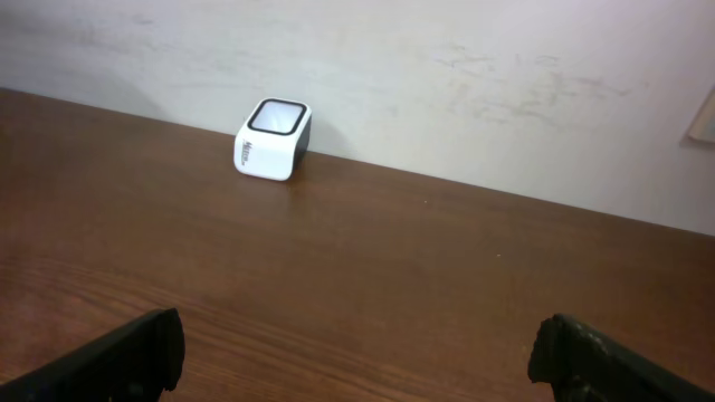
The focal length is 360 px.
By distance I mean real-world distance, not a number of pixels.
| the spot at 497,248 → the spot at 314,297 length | 249mm |
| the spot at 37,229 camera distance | 381mm |
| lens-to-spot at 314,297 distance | 346mm |
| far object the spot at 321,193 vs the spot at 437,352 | the spot at 321,193 |
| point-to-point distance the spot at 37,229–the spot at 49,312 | 136mm |
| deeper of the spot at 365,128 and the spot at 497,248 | the spot at 365,128 |
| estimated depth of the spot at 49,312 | 294mm |
